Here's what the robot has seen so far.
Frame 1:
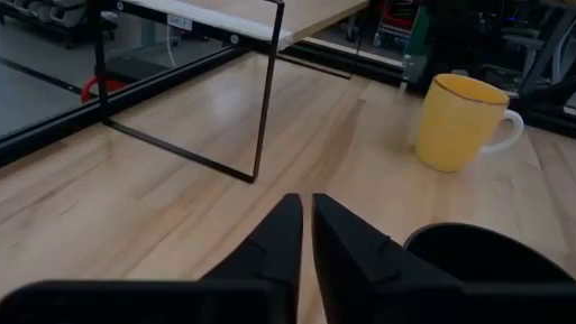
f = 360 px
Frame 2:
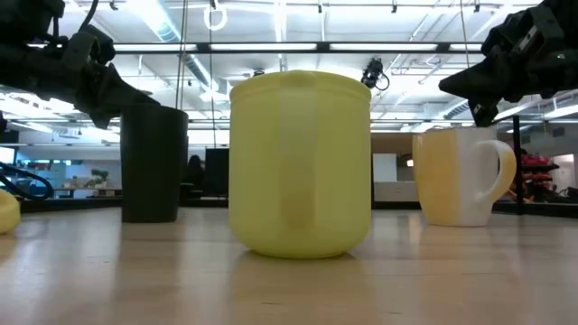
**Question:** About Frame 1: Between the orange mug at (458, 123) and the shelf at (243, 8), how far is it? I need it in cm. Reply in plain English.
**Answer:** The direct distance between the shelf at (243, 8) and the orange mug at (458, 123) works out to 27.6 centimetres.

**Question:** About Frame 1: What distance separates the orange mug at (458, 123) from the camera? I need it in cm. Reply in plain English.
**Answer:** The orange mug at (458, 123) is at a depth of 42.0 centimetres.

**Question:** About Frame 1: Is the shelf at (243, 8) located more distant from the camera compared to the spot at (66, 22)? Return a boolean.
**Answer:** false

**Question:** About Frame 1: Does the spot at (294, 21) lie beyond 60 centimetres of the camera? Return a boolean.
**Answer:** false

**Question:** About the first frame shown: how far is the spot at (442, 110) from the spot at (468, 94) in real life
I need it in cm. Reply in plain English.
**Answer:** In the real scene, the spot at (468, 94) and the spot at (442, 110) are separated by 5.5 centimetres, point to point.

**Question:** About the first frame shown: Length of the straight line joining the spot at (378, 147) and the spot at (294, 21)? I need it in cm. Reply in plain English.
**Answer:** In the real scene, the spot at (378, 147) and the spot at (294, 21) are separated by 20.6 centimetres, point to point.

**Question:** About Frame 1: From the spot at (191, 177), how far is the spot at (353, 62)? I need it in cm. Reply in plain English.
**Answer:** The 3D distance between the spot at (191, 177) and the spot at (353, 62) comes to 48.8 centimetres.

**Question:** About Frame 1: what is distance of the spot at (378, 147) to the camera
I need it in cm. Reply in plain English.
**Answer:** The camera's distance to the spot at (378, 147) comes out to 49.2 centimetres.

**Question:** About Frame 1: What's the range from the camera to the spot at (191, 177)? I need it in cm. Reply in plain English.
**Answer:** The camera sees the spot at (191, 177) at a depth of 36.9 centimetres.

